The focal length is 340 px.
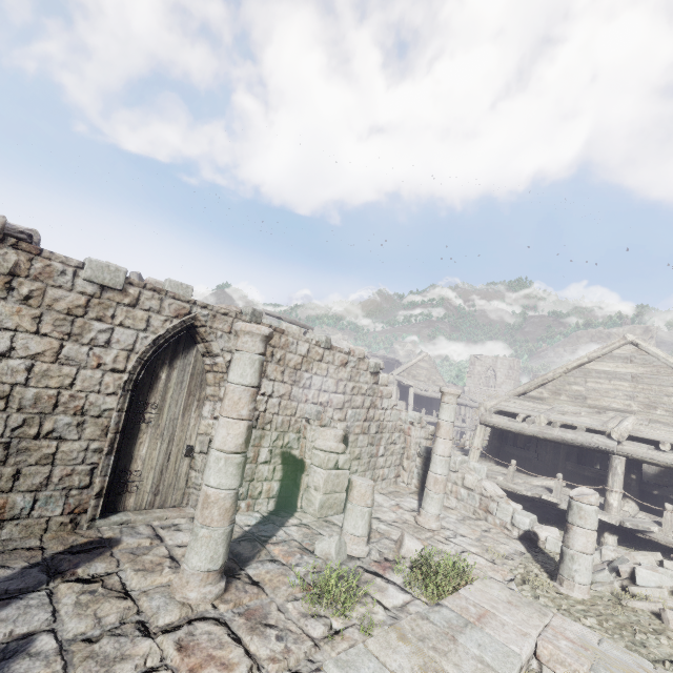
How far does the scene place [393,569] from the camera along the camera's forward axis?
271 inches

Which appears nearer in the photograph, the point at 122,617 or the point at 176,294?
the point at 122,617

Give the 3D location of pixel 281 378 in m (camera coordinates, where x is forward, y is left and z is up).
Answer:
(8.83, 1.45, -1.09)

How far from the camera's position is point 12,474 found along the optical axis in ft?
17.4

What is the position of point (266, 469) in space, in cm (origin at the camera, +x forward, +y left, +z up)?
(854, 177, -338)

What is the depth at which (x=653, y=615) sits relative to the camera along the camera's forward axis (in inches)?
257

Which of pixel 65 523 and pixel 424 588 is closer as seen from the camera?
pixel 65 523

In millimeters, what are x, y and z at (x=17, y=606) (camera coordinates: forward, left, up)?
(4062, 3853, -3256)

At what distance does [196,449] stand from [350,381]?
489 centimetres

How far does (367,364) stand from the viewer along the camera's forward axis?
11188 mm

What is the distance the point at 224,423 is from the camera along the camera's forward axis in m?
5.07

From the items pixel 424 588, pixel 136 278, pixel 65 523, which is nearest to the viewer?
pixel 65 523

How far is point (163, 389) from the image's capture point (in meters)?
7.07

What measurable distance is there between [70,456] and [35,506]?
2.75 ft

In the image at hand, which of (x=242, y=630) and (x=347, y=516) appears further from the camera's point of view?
(x=347, y=516)

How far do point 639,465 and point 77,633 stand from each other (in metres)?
15.7

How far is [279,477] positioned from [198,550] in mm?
4152

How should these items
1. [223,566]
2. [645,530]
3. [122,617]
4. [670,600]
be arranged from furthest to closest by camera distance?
1. [645,530]
2. [670,600]
3. [223,566]
4. [122,617]

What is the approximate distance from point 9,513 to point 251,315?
17.6ft

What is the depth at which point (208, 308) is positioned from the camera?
7.43 metres

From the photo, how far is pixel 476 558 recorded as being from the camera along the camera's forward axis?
820 centimetres

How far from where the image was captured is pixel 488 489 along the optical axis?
11.2m

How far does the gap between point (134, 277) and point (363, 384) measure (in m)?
17.6
